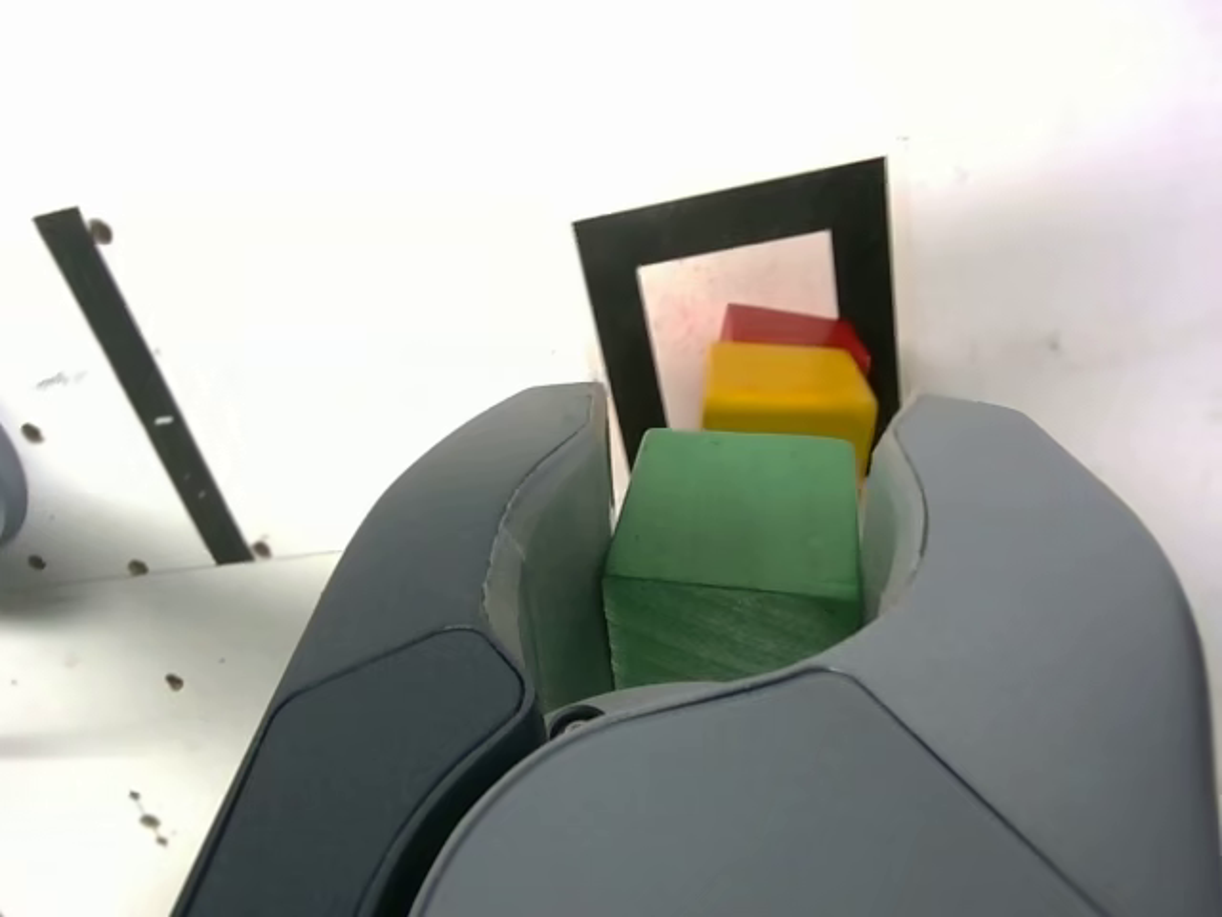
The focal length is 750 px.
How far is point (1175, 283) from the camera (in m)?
0.225
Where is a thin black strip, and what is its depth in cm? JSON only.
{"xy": [65, 234], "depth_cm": 26.4}
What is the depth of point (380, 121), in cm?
23.4
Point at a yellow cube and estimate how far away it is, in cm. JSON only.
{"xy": [760, 386], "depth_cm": 17.9}
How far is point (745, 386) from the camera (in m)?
0.179
